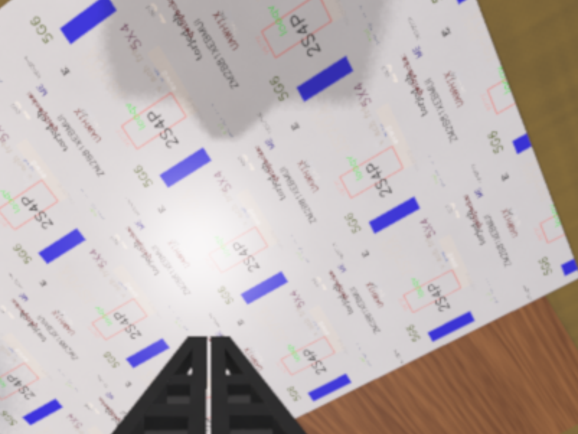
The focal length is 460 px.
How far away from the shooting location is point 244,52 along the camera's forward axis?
0.558ft

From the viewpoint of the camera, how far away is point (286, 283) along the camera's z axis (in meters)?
0.199

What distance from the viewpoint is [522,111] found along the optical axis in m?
0.193

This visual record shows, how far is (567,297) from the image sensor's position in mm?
222

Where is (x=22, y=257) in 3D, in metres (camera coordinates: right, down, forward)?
(-0.111, 0.017, 0.178)

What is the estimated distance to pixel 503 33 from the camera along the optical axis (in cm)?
18.4

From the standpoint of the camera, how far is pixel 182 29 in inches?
6.48

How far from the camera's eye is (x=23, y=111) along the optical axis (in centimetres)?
16.3

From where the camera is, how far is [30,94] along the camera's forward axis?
0.162 m

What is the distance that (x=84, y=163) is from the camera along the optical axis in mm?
172
